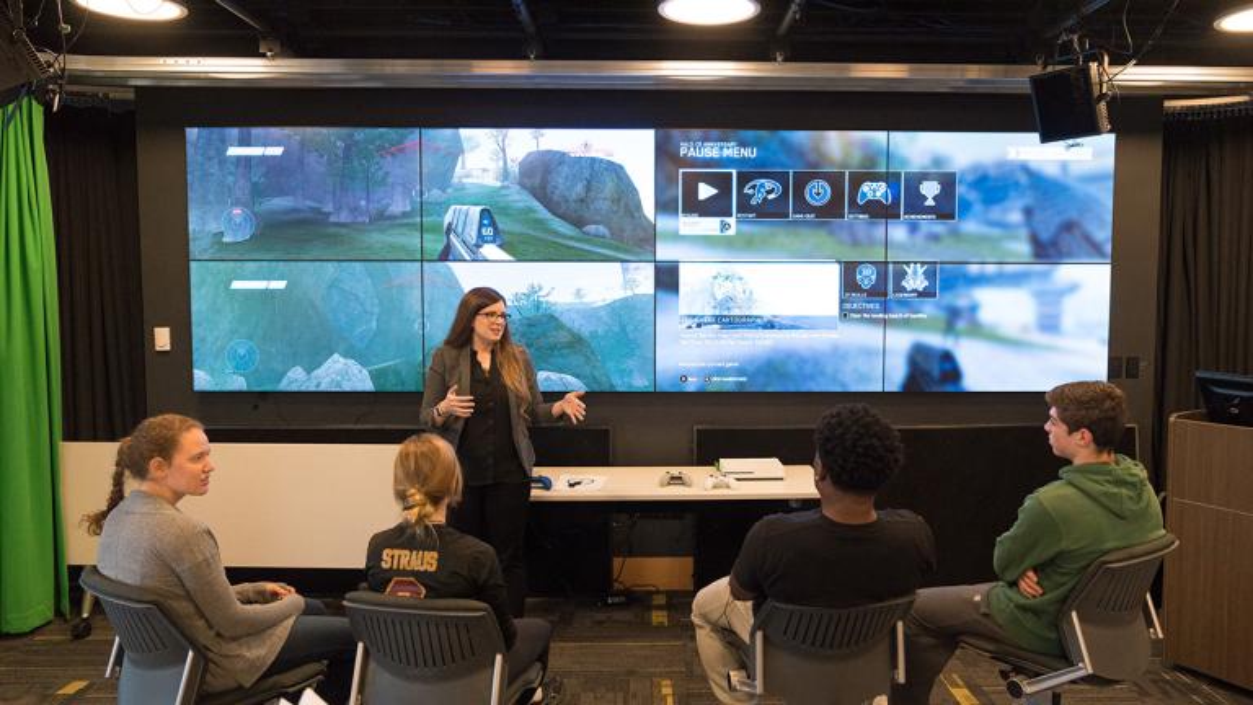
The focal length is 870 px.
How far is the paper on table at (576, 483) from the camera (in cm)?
393.9
